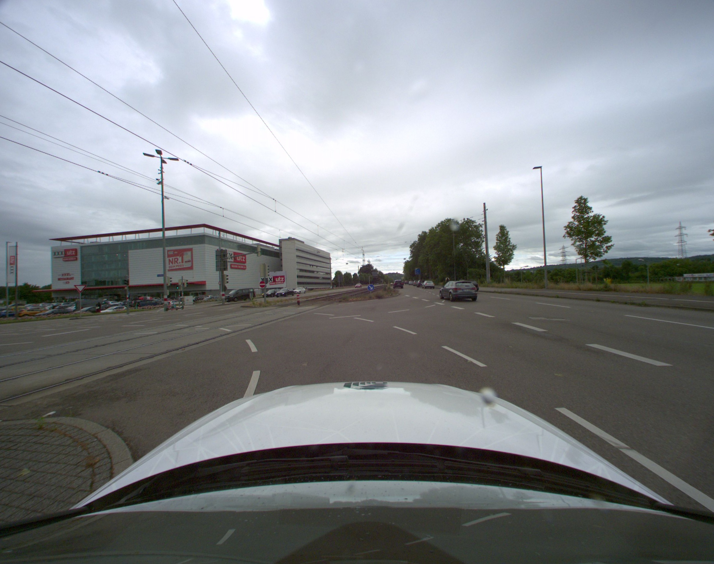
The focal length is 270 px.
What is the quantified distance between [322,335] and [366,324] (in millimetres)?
2080

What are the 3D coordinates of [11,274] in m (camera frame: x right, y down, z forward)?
(-48.75, -0.77, 37.12)

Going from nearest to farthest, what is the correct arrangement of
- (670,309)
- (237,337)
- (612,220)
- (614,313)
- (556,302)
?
(237,337) < (614,313) < (670,309) < (556,302) < (612,220)

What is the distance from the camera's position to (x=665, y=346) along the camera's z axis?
5528 mm

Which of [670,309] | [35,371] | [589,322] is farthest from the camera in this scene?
[670,309]

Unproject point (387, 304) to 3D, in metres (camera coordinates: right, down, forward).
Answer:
(1.66, 1.55, 17.32)

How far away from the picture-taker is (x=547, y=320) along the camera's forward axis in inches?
359

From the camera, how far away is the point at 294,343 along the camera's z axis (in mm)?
6884

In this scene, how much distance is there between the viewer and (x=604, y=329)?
23.9 feet

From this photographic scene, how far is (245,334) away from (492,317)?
8805mm

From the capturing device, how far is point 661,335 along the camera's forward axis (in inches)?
257

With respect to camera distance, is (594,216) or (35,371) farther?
(594,216)

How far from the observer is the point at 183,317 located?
1505cm

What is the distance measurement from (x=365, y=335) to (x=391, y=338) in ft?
2.93

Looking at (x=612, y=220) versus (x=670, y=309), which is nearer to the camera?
(x=670, y=309)

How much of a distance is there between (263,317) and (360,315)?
4.66m

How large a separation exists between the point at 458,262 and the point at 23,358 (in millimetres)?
51736

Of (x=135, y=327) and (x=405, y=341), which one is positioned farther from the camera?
(x=135, y=327)

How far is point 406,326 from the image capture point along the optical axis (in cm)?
875

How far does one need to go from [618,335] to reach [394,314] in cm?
746

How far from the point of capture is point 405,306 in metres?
15.5

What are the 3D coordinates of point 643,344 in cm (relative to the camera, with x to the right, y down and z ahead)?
(599, 134, 569)

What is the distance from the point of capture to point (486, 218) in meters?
39.4
